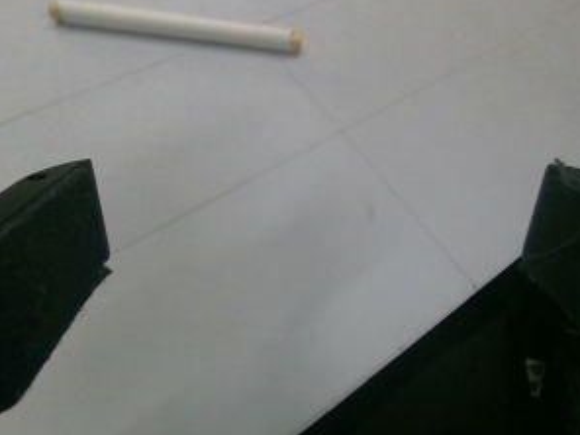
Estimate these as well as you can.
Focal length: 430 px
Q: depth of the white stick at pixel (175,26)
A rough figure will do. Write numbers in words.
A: twenty-five centimetres
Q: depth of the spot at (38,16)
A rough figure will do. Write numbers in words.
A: twenty-five centimetres
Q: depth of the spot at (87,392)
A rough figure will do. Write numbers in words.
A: sixteen centimetres
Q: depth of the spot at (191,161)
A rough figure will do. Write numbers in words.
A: twenty-two centimetres
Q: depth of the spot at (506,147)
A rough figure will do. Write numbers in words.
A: twenty-five centimetres
